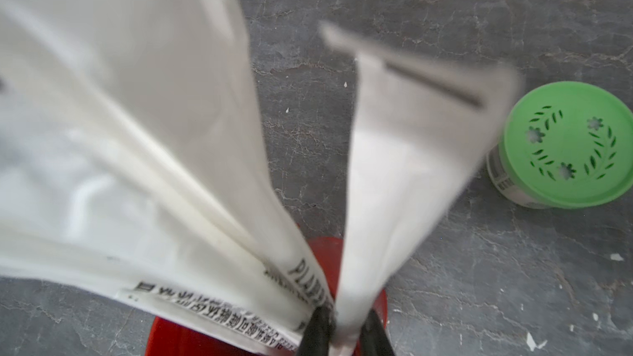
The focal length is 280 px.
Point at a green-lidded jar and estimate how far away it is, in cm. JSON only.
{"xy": [568, 156], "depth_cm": 15.6}
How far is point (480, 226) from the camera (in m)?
0.202
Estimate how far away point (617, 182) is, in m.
0.148
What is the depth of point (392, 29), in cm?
24.9
